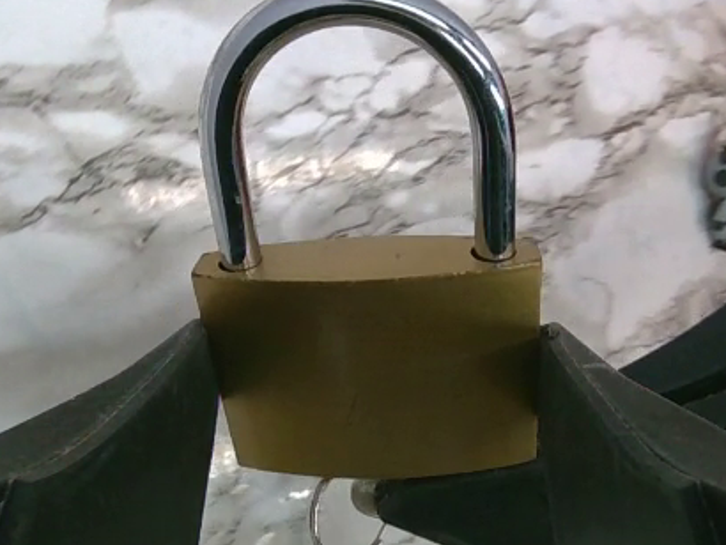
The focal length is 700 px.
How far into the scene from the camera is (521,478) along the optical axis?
0.15m

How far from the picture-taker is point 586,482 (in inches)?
4.04

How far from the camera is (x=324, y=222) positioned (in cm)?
24.9

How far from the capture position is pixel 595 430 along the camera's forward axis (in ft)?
0.32

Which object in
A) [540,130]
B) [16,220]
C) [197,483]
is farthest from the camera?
[540,130]

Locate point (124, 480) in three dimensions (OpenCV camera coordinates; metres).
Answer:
(-0.032, 0.028, 0.096)

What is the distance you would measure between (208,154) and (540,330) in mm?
72

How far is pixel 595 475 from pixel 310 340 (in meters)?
0.06

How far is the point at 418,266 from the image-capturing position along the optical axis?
13.0cm

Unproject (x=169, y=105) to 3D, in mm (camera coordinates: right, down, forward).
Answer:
(-61, -53, 222)

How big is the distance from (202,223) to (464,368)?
122 mm

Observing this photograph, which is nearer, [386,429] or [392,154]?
[386,429]

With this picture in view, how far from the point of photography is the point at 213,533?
0.749ft

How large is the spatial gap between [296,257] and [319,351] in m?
0.02

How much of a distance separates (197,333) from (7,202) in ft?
0.32

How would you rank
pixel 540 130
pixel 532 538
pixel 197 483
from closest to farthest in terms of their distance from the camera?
1. pixel 197 483
2. pixel 532 538
3. pixel 540 130

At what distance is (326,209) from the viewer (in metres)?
0.25

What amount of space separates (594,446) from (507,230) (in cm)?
4.4

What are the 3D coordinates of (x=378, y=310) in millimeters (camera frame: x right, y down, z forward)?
(3, 7, 129)

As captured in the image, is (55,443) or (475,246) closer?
(55,443)

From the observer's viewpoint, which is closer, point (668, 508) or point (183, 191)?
point (668, 508)

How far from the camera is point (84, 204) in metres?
0.21

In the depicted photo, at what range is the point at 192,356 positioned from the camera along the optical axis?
0.13 metres
